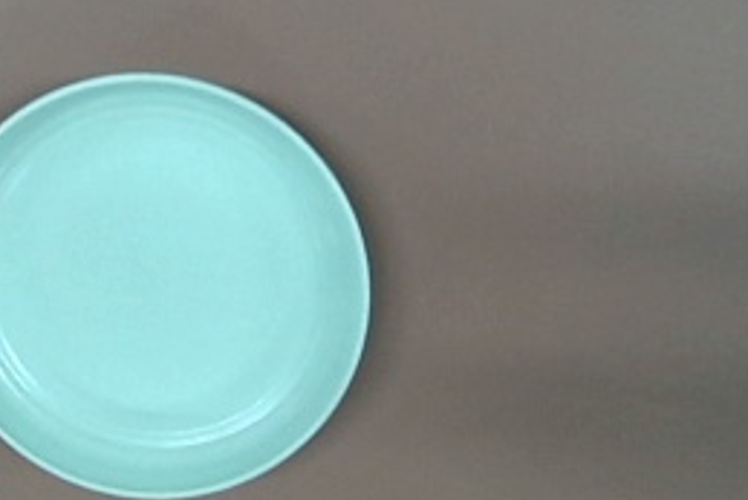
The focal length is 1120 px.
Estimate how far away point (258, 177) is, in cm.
50.1
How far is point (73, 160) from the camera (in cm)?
50.9
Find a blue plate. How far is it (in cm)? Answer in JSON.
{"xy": [148, 278], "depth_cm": 52.3}
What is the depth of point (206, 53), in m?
0.501
